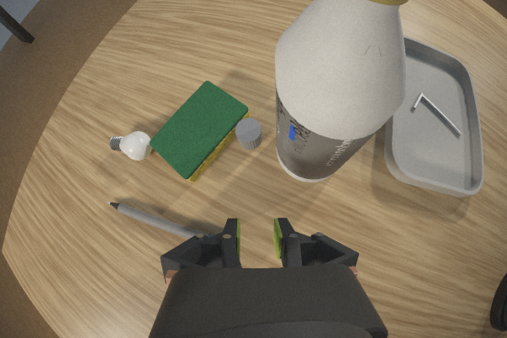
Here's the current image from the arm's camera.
How far laterally do the gripper fingers have to travel to be aligned with the bottle near [343, 62]? Answer: Right: 2.5 centimetres
how far from the tray near [430, 132] are the gripper tips right now Answer: 22.6 centimetres
In the wrist camera image, what side-to-side and up-down translation aligns the tool tip with the cap near [249, 133]? Answer: Left: 0.4 centimetres; up: 5.7 centimetres
How far should you strafe to line up with the hex key near [436, 110]? Answer: Right: 22.3 centimetres
fingertips to the pen near [157, 221] under 6.2 centimetres? True or false? Answer: False
how far do the fingers have to go forward to get to the cap near [249, 133] Answer: 7.4 centimetres
Operator here: in the gripper camera, should I jog up or down to aim at the bottle near [343, 62]? Answer: Up
